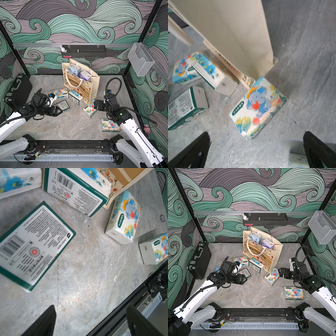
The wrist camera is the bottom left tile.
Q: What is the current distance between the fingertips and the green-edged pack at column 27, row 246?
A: 144 mm
